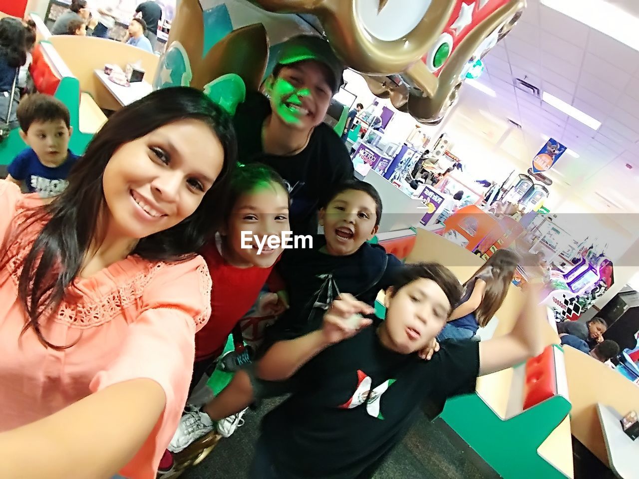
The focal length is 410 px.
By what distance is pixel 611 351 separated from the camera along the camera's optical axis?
184 cm

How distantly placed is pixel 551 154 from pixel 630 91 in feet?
4.86

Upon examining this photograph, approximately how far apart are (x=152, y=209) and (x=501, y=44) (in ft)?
9.10

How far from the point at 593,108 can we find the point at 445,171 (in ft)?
3.73

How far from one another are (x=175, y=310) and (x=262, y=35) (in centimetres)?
33

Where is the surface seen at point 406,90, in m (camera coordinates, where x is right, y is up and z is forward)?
(0.11, 0.18, 0.50)

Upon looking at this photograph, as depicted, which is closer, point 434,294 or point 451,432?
point 434,294

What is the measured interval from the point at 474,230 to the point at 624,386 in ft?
3.24

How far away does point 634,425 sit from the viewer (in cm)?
126

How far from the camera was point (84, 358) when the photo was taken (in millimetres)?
429

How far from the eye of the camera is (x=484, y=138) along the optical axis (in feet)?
19.2

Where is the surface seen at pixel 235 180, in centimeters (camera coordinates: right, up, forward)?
(-10, 7, 46)

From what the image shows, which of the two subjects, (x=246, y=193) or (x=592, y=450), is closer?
(x=246, y=193)

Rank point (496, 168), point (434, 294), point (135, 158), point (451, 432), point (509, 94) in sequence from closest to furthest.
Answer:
point (135, 158), point (434, 294), point (451, 432), point (509, 94), point (496, 168)

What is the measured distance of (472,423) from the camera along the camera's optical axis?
0.58m

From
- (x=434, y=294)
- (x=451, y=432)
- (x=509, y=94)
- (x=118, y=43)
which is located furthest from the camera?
(x=509, y=94)

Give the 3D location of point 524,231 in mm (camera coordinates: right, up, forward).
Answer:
(264, 10, 521)

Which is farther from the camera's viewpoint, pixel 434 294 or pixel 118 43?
pixel 118 43

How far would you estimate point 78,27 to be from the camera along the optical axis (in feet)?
8.40

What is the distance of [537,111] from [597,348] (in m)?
2.66

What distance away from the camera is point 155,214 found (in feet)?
1.33

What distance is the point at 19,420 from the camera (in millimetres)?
462

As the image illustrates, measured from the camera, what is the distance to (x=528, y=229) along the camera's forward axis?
0.53 m
